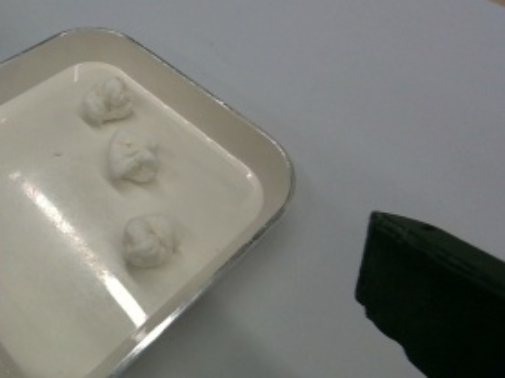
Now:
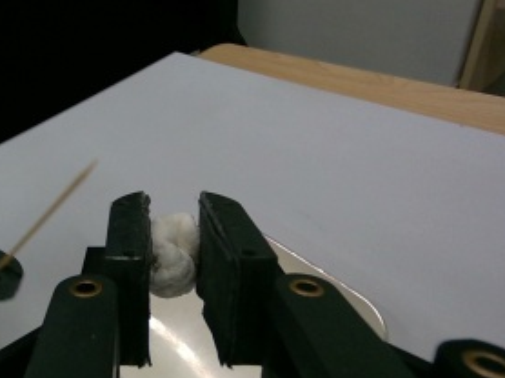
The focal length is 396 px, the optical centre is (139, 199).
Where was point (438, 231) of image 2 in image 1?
[356, 74]
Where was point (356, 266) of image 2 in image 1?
[261, 106]
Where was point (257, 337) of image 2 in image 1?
on the gripper
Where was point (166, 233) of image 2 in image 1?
moved
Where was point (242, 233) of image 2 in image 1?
on the gripper
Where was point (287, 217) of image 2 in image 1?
[185, 43]
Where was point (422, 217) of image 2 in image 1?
[340, 57]
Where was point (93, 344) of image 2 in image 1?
on the gripper
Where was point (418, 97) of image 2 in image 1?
out of view
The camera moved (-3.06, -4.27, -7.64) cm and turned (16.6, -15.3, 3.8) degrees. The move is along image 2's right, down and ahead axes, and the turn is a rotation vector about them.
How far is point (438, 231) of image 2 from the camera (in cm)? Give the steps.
Same point in image 1: (356, 74)
Lens distortion: small
Corrected for the turn = (356, 74) rotated by (-16.6, 15.3, -3.8) degrees = (495, 161)
Parallax in y = 161 − 231 = -70 px
Pixels from centre = 161 − 199 = -38 px
Depth = (focal length × move down − pixels from centre × move ahead) ÷ parallax = (396 × (-4.27) − (-38) × (-7.64)) ÷ (-70) = (-1690.92 − 290.32) ÷ (-70) = -1981.24 ÷ (-70) = 28.3 cm
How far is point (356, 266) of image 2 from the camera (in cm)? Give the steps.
Same point in image 1: (261, 106)
Lens distortion: small
Corrected for the turn = (261, 106) rotated by (-16.6, 15.3, -3.8) degrees = (381, 206)
Parallax in y = 206 − 266 = -60 px
Pixels from centre = 206 − 199 = 7 px
Depth = (focal length × move down − pixels from centre × move ahead) ÷ parallax = (396 × (-4.27) − 7 × (-7.64)) ÷ (-60) = (-1690.92 − (-53.48)) ÷ (-60) = -1637.44 ÷ (-60) = 27.3 cm
